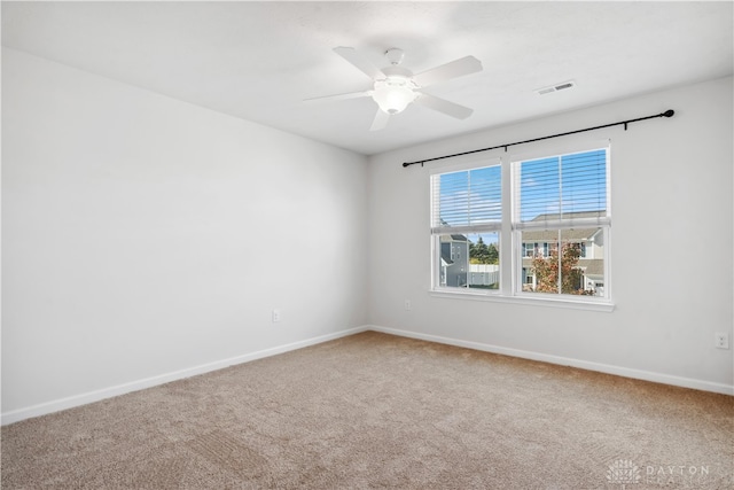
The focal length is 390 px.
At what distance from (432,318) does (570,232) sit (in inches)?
70.1

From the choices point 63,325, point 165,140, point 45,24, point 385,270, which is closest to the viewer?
point 45,24

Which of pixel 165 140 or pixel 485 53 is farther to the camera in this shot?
pixel 165 140

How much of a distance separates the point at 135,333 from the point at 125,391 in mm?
437

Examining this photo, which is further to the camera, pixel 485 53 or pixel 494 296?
pixel 494 296

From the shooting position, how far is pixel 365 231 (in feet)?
17.3

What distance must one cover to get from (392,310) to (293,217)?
69.8 inches

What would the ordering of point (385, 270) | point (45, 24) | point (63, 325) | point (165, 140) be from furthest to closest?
point (385, 270), point (165, 140), point (63, 325), point (45, 24)

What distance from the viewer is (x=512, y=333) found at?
4.01m

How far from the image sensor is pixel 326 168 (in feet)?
15.5

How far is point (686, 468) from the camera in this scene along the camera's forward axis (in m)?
1.97

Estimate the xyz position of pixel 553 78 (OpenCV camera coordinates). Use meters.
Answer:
(1.42, -1.26, 2.96)

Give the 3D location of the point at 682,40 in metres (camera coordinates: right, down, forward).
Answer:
(1.97, -1.27, 2.42)

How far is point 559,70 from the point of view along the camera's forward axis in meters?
2.82

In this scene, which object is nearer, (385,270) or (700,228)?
(700,228)

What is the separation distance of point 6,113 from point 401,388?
331 centimetres

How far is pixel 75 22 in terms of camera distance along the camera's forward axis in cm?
223

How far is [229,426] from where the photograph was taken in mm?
2443

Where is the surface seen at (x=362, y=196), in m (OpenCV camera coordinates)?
(-0.05, -0.65, 5.22)

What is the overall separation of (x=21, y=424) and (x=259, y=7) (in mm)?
2915

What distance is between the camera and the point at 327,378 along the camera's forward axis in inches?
132

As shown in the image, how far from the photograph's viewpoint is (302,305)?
14.4 feet

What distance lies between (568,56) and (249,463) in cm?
316
